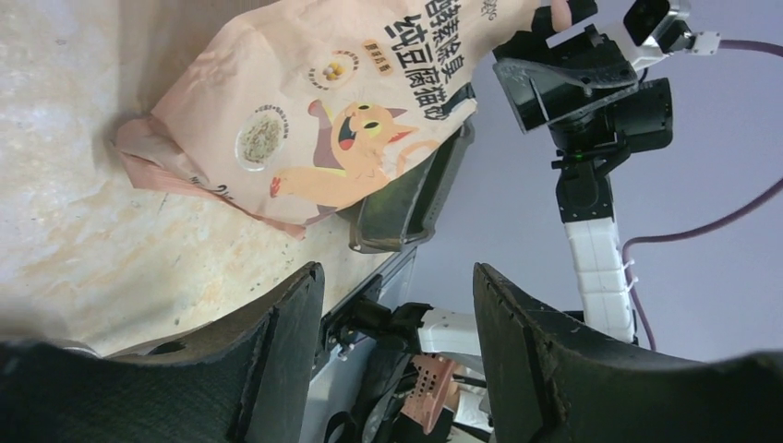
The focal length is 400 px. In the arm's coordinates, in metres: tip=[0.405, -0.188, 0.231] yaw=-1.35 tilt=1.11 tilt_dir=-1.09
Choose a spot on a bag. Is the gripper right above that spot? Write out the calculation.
Bag: at (306, 110)
Going straight down, the gripper lands at: (66, 151)
Offset right in the picture ≈ 0.137 m
Offset up in the picture ≈ -0.010 m, after correcting for the viewing angle (in raw pixels, the point is above the landing spot)
Picture right, in the arm's axes = (cos(yaw), sin(yaw)) = (cos(-1.35), sin(-1.35)) = (0.219, -0.976)
Picture up, in the arm's axes = (-sin(yaw), cos(yaw)) = (0.976, 0.219)
Move = offset right × picture right + offset up × picture up = 0.137 × (0.219, -0.976) + (-0.010) × (0.976, 0.219) = (0.020, -0.136) m
Goal = tip + move = (0.405, -0.188) + (0.020, -0.136) = (0.425, -0.324) m
Length of the move = √(0.020² + (-0.136)²) = 0.137 m
Lined up (within 0.02 m)? 0.137 ≥ 0.02, so no
